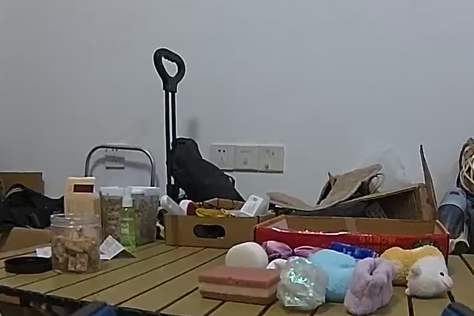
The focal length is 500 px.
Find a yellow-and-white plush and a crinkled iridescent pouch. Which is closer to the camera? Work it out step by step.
Yellow-and-white plush: at (419, 267), depth ≈ 64.9 cm
Crinkled iridescent pouch: at (302, 284), depth ≈ 58.5 cm
Comparison: 58.5 < 64.9
Closer to the camera: crinkled iridescent pouch
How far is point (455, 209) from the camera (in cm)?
114.2
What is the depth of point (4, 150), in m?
1.866
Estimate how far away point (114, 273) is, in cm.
77.1
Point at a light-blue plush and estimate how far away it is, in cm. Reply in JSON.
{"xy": [334, 267], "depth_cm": 65.2}
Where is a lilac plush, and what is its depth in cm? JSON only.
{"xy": [369, 286], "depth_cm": 56.9}
